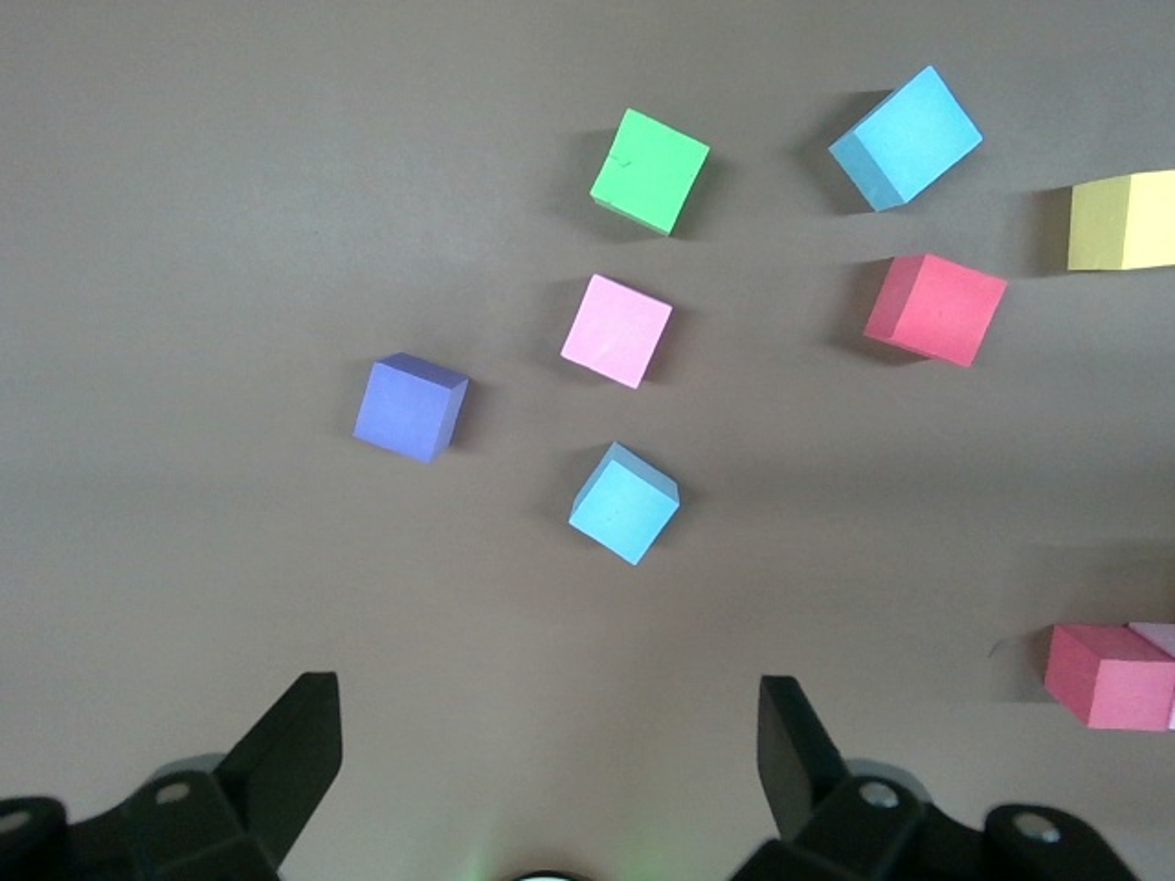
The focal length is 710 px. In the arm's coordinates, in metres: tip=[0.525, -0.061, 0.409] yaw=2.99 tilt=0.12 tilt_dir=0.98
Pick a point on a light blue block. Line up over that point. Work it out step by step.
Light blue block: pixel (626, 503)
Where the gripper would land: (606, 423)
Gap right in the picture ≈ 0.016 m
Gap up in the picture ≈ -0.050 m
Picture right, in the arm's axes = (cos(yaw), sin(yaw)) = (cos(2.99), sin(2.99)) = (-0.989, 0.151)
Picture up, in the arm's axes = (-sin(yaw), cos(yaw)) = (-0.151, -0.989)
Move = gap right · picture right + gap up · picture up = 0.016 · (-0.989, 0.151) + (-0.050) · (-0.151, -0.989) = (-0.008, 0.052) m
New position = tip + move = (0.525, -0.061) + (-0.008, 0.052) = (0.517, -0.009) m
Distance to move = √((-0.008)² + 0.052²) = 0.053 m
Already lined up (within 0.02 m)? 0.053 ≥ 0.02, so no
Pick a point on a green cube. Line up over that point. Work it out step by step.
Green cube: pixel (650, 169)
Where the gripper would land: (606, 423)
Gap right in the picture ≈ 0.035 m
Gap up in the picture ≈ 0.181 m
Picture right, in the arm's axes = (cos(yaw), sin(yaw)) = (cos(2.99), sin(2.99)) = (-0.989, 0.151)
Picture up, in the arm's axes = (-sin(yaw), cos(yaw)) = (-0.151, -0.989)
Move = gap right · picture right + gap up · picture up = 0.035 · (-0.989, 0.151) + 0.181 · (-0.151, -0.989) = (-0.062, -0.174) m
New position = tip + move = (0.525, -0.061) + (-0.062, -0.174) = (0.463, -0.235) m
Distance to move = √((-0.062)² + (-0.174)²) = 0.185 m
Already lined up (within 0.02 m)? 0.185 ≥ 0.02, so no
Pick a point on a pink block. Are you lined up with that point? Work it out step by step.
Pink block: pixel (937, 303)
Where the gripper would land: (606, 423)
Gap right in the picture ≈ 0.229 m
Gap up in the picture ≈ 0.091 m
Picture right, in the arm's axes = (cos(yaw), sin(yaw)) = (cos(2.99), sin(2.99)) = (-0.989, 0.151)
Picture up, in the arm's axes = (-sin(yaw), cos(yaw)) = (-0.151, -0.989)
Move = gap right · picture right + gap up · picture up = 0.229 · (-0.989, 0.151) + 0.091 · (-0.151, -0.989) = (-0.240, -0.055) m
New position = tip + move = (0.525, -0.061) + (-0.240, -0.055) = (0.285, -0.116) m
Distance to move = √((-0.240)² + (-0.055)²) = 0.246 m
Lined up (within 0.02 m)? 0.246 ≥ 0.02, so no
